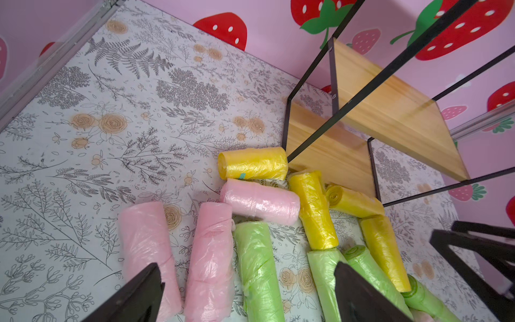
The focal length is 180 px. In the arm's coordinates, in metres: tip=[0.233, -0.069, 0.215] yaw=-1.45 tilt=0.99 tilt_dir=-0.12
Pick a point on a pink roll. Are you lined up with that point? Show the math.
Pink roll: at (142, 220)
Spot straight below the gripper: (207, 267)
Error right in the picture ~ -0.086 m
Error up in the picture ~ 0.049 m
Picture right, in the arm's axes = (cos(yaw), sin(yaw)) = (cos(-1.45), sin(-1.45)) = (0.121, -0.993)
Picture up, in the arm's axes = (-sin(yaw), cos(yaw)) = (0.993, 0.121)
Move = error right * picture right + error up * picture up = -0.086 * (0.121, -0.993) + 0.049 * (0.993, 0.121) = (0.038, 0.091) m
Goal = tip + move = (0.233, -0.069) + (0.038, 0.091) = (0.271, 0.022) m
Length of the move = sqrt(0.038**2 + 0.091**2) = 0.099 m
Lined up (within 0.02 m)? 0.099 >= 0.02, so no
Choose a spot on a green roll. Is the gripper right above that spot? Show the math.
Green roll: at (256, 264)
Spot straight below the gripper: (207, 267)
Error right in the picture ~ 0.069 m
Error up in the picture ~ 0.004 m
Picture right, in the arm's axes = (cos(yaw), sin(yaw)) = (cos(-1.45), sin(-1.45)) = (0.121, -0.993)
Picture up, in the arm's axes = (-sin(yaw), cos(yaw)) = (0.993, 0.121)
Move = error right * picture right + error up * picture up = 0.069 * (0.121, -0.993) + 0.004 * (0.993, 0.121) = (0.012, -0.068) m
Goal = tip + move = (0.233, -0.069) + (0.012, -0.068) = (0.245, -0.137) m
Length of the move = sqrt(0.012**2 + (-0.068)**2) = 0.069 m
Lined up (within 0.02 m)? 0.069 >= 0.02, so no
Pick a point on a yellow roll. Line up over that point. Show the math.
Yellow roll: at (249, 163)
Spot straight below the gripper: (207, 267)
Error right in the picture ~ 0.058 m
Error up in the picture ~ 0.152 m
Picture right, in the arm's axes = (cos(yaw), sin(yaw)) = (cos(-1.45), sin(-1.45)) = (0.121, -0.993)
Picture up, in the arm's axes = (-sin(yaw), cos(yaw)) = (0.993, 0.121)
Move = error right * picture right + error up * picture up = 0.058 * (0.121, -0.993) + 0.152 * (0.993, 0.121) = (0.158, -0.039) m
Goal = tip + move = (0.233, -0.069) + (0.158, -0.039) = (0.391, -0.108) m
Length of the move = sqrt(0.158**2 + (-0.039)**2) = 0.163 m
Lined up before moving (within 0.02 m)? 0.163 >= 0.02, so no
